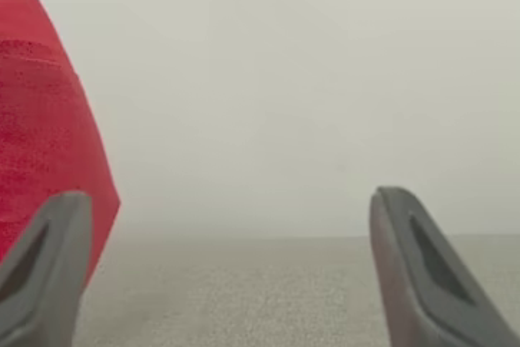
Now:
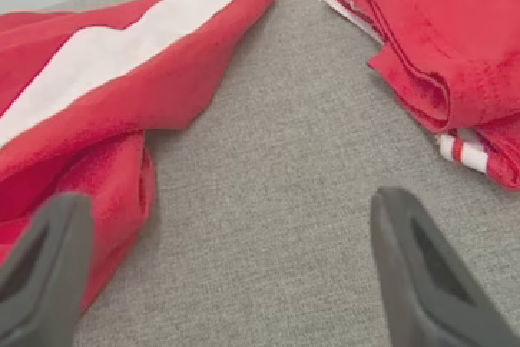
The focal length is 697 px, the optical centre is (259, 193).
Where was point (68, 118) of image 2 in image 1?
out of view
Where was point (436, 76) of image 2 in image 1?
out of view
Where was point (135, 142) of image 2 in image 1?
out of view
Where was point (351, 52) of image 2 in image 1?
out of view
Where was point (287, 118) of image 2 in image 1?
out of view
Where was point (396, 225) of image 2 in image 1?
on the gripper
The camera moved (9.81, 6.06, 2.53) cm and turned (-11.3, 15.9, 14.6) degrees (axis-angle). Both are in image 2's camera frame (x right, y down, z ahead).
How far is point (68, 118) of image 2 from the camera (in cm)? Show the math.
Same point in image 1: out of view, so can't triangulate
Depth ≈ 25.9 cm
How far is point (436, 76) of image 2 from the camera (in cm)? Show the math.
Same point in image 1: out of view, so can't triangulate
Depth ≈ 25.5 cm
